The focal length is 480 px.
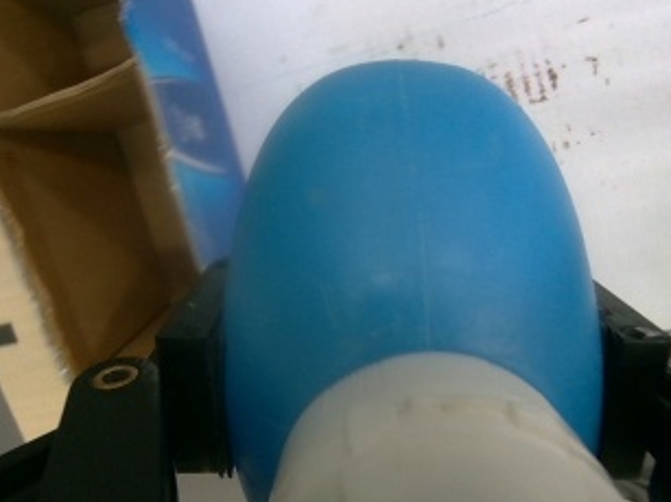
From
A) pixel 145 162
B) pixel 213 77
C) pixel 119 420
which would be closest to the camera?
pixel 119 420

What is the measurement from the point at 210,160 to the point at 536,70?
0.877ft

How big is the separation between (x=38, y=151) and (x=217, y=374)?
27.8 cm

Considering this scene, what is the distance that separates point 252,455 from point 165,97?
0.223m

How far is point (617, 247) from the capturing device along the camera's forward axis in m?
0.407

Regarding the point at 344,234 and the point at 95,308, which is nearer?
the point at 344,234

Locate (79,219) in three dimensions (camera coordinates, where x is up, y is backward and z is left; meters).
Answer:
(0.021, -0.315, 0.170)

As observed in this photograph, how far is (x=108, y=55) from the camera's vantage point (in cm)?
38.2

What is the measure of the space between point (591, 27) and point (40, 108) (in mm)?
391

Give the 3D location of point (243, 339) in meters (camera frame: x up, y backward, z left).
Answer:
(-0.014, -0.076, 0.015)

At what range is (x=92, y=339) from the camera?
29.5 centimetres

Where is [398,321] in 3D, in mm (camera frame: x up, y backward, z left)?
(-10, -67, -9)

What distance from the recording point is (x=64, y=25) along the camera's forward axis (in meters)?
0.366

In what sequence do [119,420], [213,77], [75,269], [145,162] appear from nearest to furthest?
[119,420], [75,269], [213,77], [145,162]

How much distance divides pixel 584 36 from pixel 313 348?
409 millimetres

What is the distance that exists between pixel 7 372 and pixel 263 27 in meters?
0.409

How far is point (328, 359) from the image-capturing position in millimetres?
68

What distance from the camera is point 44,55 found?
328 millimetres

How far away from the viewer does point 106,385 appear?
69 millimetres

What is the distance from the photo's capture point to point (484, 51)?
37.8cm

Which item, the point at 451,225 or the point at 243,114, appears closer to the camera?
the point at 451,225

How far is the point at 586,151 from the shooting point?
39.2 cm

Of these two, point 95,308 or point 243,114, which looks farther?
point 243,114
